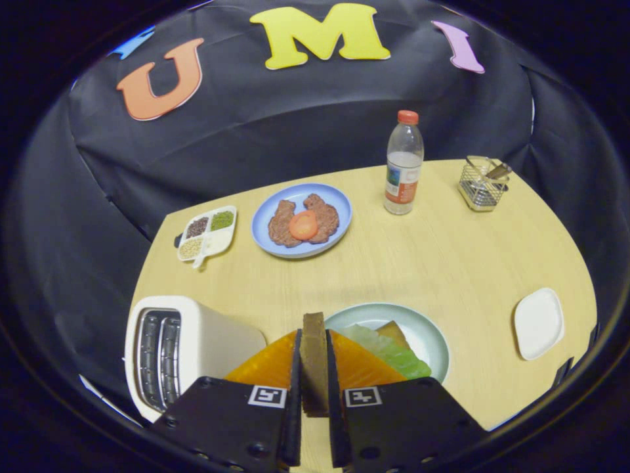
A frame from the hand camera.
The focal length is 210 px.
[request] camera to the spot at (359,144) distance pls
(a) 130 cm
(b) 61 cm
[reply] b
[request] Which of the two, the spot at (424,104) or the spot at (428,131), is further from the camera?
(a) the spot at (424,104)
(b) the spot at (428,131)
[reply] b
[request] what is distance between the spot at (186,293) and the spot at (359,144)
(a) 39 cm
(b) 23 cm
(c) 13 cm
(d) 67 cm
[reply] d
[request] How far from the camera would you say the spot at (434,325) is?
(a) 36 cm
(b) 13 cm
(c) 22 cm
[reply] c
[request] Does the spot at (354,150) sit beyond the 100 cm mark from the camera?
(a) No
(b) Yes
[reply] a
